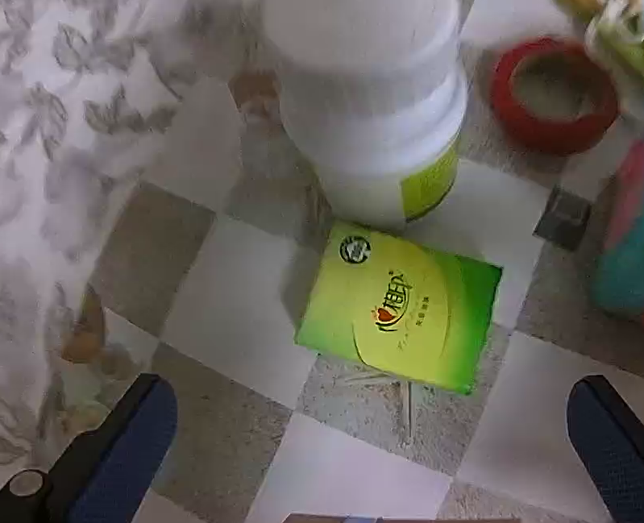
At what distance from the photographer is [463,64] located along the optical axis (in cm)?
21.2

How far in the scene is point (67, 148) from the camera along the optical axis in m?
0.246

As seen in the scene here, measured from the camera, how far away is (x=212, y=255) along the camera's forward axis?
210mm

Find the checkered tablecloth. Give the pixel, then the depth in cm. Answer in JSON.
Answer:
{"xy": [242, 300], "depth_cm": 20.2}

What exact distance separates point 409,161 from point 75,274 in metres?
0.174

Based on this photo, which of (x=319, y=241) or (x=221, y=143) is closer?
(x=319, y=241)

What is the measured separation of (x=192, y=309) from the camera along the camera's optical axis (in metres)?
0.206

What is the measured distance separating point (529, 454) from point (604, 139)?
139mm

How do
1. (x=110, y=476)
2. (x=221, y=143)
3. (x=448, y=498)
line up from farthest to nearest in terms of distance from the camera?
(x=221, y=143) → (x=448, y=498) → (x=110, y=476)

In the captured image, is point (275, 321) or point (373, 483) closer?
point (373, 483)

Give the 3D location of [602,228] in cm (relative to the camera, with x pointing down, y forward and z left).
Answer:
(-1.3, 18.0, -11.5)

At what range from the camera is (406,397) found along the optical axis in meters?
0.179

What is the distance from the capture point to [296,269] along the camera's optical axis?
0.659 ft

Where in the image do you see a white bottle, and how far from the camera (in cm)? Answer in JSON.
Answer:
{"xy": [371, 84], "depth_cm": 10.7}

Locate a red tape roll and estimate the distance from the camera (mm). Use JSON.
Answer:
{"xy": [556, 95], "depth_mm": 197}

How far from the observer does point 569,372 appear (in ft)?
0.555

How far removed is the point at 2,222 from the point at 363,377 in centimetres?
22.1

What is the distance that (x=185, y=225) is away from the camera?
217 mm

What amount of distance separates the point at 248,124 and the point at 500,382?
0.158m

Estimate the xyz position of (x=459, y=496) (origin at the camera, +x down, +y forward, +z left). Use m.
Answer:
(0.089, 0.165, -0.050)
